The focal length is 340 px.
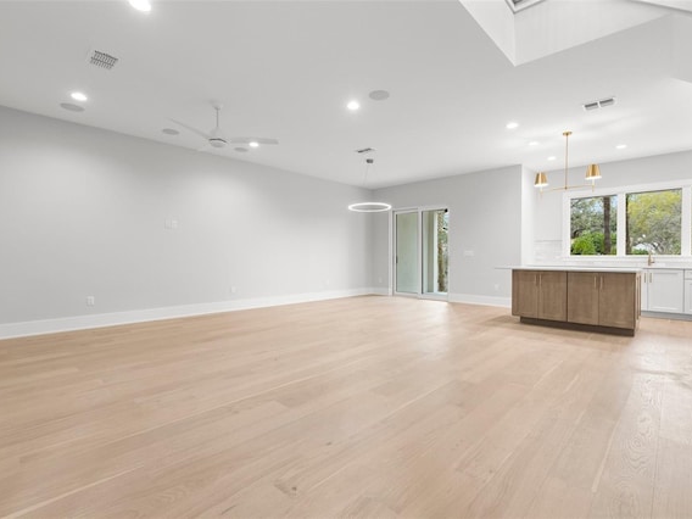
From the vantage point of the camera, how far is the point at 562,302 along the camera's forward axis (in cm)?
492

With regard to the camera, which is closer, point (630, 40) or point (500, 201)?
point (630, 40)

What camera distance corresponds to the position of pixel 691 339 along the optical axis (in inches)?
167

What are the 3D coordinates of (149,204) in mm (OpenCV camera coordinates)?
(-3311, -933, 5687)

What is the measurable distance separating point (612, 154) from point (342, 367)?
6.66 meters

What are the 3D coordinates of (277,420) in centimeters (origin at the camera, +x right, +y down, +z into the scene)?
(-44, 104, 217)

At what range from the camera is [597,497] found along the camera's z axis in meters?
1.45

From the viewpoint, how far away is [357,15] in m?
2.70

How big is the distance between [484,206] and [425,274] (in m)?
2.33

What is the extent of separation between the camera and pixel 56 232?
484 centimetres

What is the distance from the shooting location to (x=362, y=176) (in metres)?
8.25

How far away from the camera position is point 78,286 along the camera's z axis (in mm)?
5004

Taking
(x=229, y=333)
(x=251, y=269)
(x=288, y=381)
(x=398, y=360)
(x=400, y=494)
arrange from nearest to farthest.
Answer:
(x=400, y=494) < (x=288, y=381) < (x=398, y=360) < (x=229, y=333) < (x=251, y=269)

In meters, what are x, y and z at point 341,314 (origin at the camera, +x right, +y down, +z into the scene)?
(-0.08, 1.01, 6.14)

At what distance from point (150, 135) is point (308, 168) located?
314 cm

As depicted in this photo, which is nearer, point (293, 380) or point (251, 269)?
point (293, 380)

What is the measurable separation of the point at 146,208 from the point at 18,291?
2.00 m

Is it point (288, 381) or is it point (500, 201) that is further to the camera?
point (500, 201)

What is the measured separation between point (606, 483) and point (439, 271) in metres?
7.78

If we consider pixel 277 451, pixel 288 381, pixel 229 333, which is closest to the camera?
pixel 277 451

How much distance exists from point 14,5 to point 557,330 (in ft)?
22.1

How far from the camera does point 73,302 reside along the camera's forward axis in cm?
497

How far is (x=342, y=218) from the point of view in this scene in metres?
9.02
